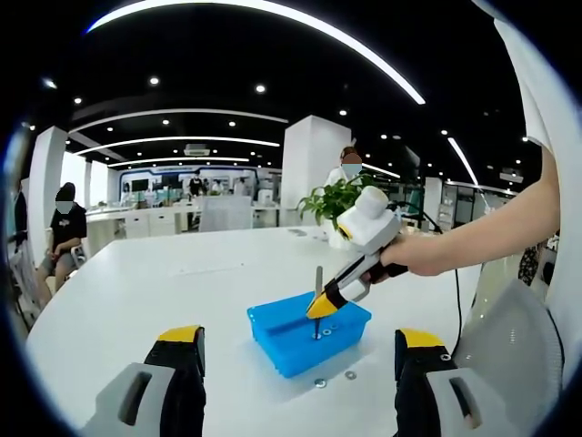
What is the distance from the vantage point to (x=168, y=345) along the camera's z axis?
6.7 cm

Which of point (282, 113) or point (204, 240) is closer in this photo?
point (204, 240)

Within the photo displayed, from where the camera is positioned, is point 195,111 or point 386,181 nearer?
point 195,111

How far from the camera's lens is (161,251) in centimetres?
64.0

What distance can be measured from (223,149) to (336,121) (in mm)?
3148

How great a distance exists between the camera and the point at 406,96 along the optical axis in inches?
79.06

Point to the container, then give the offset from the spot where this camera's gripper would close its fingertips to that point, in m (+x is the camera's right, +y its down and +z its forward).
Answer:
[283, 341], offset (-0.034, 0.114, 0.164)

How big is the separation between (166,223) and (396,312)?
268.2 centimetres

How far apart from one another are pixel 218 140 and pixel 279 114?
7.283ft

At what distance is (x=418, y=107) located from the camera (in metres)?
2.188

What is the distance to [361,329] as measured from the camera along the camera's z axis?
27.6cm

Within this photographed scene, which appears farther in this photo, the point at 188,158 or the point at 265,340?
the point at 188,158

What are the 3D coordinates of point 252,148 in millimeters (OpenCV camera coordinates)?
(-1379, -2425, 4822)

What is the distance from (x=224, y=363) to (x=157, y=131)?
17.274 feet

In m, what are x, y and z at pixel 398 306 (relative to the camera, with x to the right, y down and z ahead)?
(0.227, 0.165, 0.390)

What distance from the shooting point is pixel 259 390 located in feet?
0.600

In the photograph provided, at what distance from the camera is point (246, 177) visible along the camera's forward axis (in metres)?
4.914

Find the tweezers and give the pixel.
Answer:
(318, 281)

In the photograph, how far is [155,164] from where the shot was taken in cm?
397.2
